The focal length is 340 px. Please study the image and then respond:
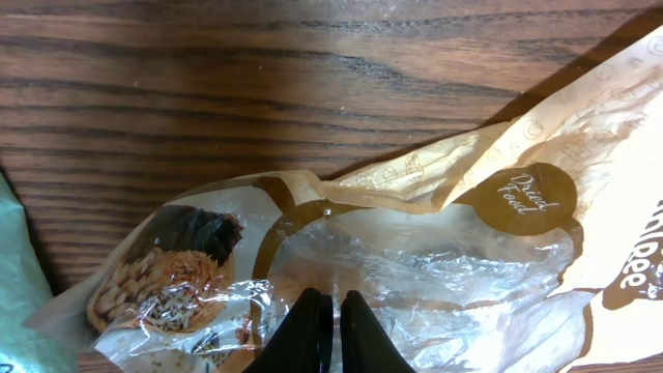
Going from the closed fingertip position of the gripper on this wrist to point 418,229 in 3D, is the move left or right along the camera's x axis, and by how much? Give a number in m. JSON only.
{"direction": "right", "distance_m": 0.022}

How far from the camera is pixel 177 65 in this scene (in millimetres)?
89

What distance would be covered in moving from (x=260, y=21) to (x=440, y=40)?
5.1cm

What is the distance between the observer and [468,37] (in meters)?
0.097

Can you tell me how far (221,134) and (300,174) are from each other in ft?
0.084

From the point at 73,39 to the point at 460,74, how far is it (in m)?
0.105

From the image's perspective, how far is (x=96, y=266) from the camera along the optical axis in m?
0.106

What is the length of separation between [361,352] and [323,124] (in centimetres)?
6.3

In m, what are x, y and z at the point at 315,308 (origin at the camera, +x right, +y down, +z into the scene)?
(-0.004, 0.029, 0.080)

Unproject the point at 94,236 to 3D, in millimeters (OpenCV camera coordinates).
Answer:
(-73, 15, 102)

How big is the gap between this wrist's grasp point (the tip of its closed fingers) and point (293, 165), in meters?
0.043

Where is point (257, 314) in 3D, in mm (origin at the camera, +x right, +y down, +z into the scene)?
(-19, 31, 83)

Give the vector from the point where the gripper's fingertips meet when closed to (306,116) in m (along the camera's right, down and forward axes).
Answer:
(-0.007, -0.054, 0.003)

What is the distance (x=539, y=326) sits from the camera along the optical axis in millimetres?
100

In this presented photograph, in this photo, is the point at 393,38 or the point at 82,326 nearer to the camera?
the point at 82,326

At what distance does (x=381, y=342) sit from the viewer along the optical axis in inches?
2.52

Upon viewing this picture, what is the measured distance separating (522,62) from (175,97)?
103mm

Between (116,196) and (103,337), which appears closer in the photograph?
(103,337)

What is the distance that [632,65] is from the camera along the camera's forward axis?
9.9 cm

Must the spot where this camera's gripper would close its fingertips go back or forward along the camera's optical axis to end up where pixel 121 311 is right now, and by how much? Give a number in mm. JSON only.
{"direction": "back", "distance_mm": 18}

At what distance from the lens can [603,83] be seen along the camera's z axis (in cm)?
9.5

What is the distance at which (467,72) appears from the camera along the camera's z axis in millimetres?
101

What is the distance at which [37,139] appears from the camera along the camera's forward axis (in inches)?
3.54

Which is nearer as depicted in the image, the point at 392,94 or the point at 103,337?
the point at 103,337

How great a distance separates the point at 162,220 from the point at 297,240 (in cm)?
3.2
